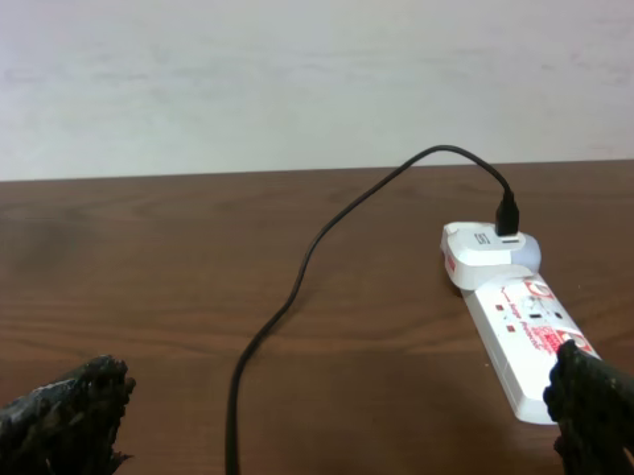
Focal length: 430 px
Looking through the camera, the point at (25, 376) is about 317 millimeters away.
The camera is separated from the point at (3, 129) by 593 millimeters.
The nearer to the camera, of the point at (225, 316) and the point at (456, 195), is the point at (225, 316).
From where the picture was taken, the point at (248, 424) is about 271 millimeters away.
From the lens, the point at (576, 49) is about 524 millimeters away.
